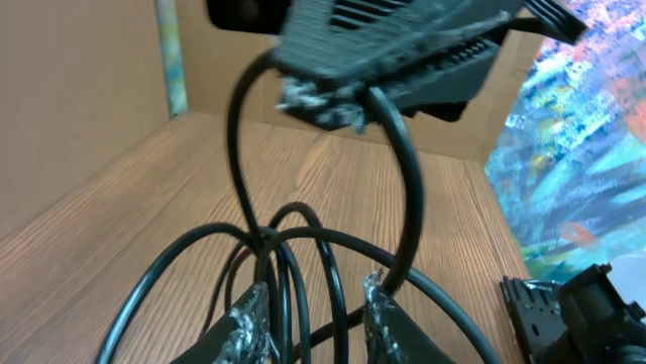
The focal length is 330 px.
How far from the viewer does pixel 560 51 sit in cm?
67.8

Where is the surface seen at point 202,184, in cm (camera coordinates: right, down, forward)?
(-23.4, 0.4, 63.1)

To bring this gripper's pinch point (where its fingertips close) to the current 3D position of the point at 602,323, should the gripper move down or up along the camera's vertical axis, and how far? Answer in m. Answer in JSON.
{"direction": "down", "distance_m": 0.092}

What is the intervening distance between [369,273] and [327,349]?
13.4cm

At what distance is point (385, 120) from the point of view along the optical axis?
72mm

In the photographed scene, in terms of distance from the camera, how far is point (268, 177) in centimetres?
67.5

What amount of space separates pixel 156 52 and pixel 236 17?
70.6 cm

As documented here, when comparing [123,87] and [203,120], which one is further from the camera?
[203,120]

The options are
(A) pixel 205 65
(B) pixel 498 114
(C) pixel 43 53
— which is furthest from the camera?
(A) pixel 205 65

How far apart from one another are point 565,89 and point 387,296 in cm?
85.1

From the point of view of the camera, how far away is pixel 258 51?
0.768m

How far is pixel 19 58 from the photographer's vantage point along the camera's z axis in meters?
0.448

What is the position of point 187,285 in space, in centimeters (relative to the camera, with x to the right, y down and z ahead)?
(-18.7, 14.1, 44.6)

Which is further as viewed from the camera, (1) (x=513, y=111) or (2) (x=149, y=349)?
(1) (x=513, y=111)

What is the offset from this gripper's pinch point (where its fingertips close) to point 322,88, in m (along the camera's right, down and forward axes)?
(0.001, -0.053, -0.029)

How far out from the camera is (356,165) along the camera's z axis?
749 mm

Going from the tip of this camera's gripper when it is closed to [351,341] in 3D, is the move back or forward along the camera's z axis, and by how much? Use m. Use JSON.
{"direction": "forward", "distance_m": 0.314}

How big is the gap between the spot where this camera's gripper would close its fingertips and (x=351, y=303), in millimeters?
382

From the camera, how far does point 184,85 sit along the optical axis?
85.3 cm

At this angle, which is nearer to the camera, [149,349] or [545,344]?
[149,349]

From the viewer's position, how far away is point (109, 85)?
0.612 metres

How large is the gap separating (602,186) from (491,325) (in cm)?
63.0

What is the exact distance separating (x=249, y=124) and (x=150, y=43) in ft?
0.919

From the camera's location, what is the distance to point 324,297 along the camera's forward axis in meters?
0.455

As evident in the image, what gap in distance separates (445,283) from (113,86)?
689 millimetres

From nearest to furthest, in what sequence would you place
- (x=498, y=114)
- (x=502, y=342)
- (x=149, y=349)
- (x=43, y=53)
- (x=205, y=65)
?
1. (x=149, y=349)
2. (x=502, y=342)
3. (x=43, y=53)
4. (x=498, y=114)
5. (x=205, y=65)

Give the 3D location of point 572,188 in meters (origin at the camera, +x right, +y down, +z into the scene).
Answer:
(0.642, 0.016, 0.838)
